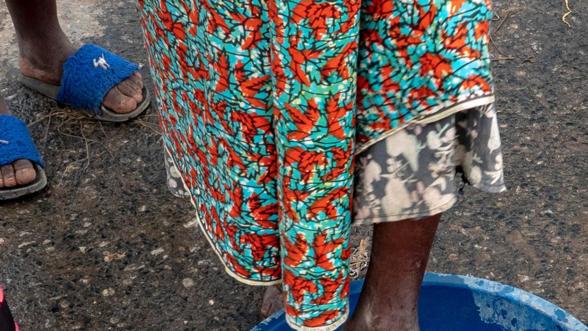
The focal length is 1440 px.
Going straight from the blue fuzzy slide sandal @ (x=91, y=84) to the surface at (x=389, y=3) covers 103cm.
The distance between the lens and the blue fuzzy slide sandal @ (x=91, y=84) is 233cm.
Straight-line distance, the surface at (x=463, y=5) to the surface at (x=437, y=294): 51cm.
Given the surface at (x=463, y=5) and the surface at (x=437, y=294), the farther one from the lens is the surface at (x=437, y=294).
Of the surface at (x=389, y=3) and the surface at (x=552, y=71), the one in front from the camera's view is the surface at (x=389, y=3).
